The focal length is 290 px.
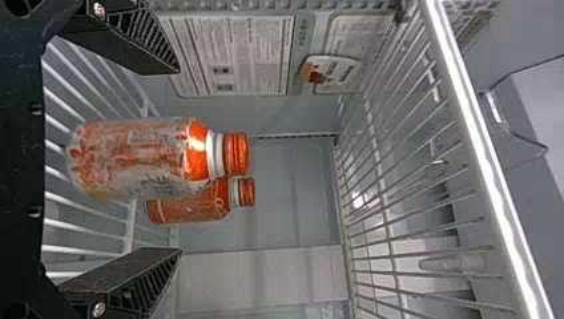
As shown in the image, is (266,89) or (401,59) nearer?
(401,59)

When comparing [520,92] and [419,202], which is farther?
[419,202]

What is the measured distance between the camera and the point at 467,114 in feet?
0.59

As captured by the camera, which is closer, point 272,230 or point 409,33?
point 409,33

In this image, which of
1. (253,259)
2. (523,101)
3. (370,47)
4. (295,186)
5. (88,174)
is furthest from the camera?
(295,186)

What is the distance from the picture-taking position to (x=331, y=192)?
52.5 cm

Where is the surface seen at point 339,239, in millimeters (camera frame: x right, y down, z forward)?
(92, 141, 497)

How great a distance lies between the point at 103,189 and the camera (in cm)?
21.2

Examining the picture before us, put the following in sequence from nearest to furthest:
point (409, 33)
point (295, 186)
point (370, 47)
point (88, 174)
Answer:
point (88, 174)
point (409, 33)
point (370, 47)
point (295, 186)

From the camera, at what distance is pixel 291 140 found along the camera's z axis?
0.53 metres

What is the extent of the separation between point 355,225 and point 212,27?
329mm

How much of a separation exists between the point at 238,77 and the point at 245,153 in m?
0.15

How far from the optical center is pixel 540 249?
345 mm

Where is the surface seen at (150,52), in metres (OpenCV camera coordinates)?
(-0.071, -0.055, 0.150)

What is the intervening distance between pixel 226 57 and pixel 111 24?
0.20 meters

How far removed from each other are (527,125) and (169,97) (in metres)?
0.46

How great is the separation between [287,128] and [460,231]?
13.17 inches

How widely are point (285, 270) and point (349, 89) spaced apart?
0.29m

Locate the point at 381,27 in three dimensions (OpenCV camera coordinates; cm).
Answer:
(9.6, -13.3, 29.0)

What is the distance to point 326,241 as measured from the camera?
49.5 cm

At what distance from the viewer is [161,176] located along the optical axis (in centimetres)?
21.0

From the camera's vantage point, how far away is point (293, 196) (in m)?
0.52

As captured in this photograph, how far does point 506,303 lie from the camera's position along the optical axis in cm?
39.5
